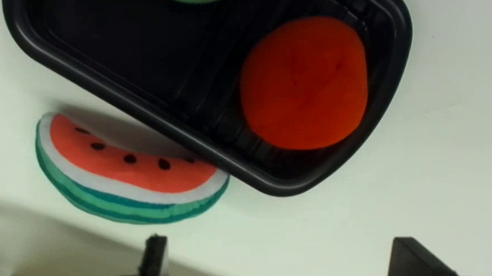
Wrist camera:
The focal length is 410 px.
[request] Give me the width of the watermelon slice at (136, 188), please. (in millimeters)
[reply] 46 millimeters
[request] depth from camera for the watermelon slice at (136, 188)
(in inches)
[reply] 10.2 inches
